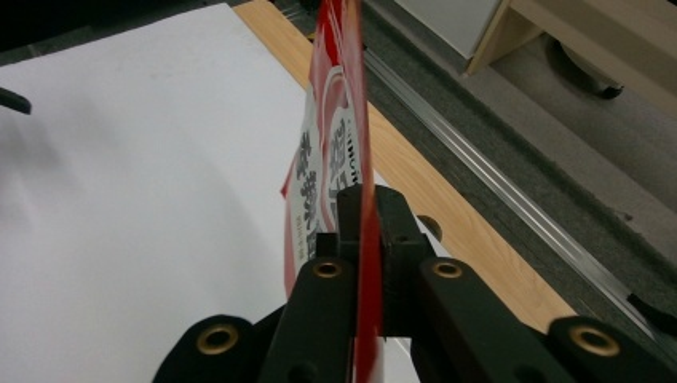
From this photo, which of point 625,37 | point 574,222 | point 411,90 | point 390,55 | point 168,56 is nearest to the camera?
point 168,56

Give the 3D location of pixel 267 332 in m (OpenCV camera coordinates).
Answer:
(-0.013, 0.026, 0.064)

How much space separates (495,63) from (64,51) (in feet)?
5.104

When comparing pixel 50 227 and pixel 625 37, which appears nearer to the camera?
pixel 50 227

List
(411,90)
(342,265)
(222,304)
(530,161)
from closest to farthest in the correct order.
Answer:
(342,265) → (222,304) → (530,161) → (411,90)

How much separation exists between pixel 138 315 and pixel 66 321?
6.9 centimetres

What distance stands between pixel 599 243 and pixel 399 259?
1383 millimetres

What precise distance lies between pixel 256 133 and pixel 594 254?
3.893 ft

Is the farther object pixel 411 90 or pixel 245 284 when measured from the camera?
pixel 411 90

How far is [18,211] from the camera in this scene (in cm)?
40.5

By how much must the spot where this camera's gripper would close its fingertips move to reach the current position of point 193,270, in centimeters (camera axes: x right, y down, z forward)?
(-17.1, 8.3, 27.7)

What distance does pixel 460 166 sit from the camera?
1.253 meters

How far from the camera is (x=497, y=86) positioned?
57.73 inches

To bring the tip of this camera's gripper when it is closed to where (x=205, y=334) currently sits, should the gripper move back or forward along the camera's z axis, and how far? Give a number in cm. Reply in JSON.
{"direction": "back", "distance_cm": 5.4}

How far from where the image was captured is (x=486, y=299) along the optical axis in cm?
6.2

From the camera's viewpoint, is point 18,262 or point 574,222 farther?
point 574,222

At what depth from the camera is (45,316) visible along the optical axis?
35.3 cm

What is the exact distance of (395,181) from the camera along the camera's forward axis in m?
0.495

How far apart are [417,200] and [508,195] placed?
0.869 meters

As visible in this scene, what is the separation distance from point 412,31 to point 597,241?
1123mm

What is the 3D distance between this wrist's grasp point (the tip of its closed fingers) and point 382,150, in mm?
416

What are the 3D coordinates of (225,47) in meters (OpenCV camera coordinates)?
(-0.186, -0.239, 0.574)

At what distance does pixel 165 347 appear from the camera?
1.146ft

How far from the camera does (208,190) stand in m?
0.440

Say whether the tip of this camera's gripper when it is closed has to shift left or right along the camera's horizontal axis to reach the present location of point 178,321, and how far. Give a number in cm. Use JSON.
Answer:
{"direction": "left", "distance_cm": 17.6}

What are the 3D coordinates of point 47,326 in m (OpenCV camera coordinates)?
(-0.294, 0.137, 0.349)

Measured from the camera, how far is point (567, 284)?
1074 mm
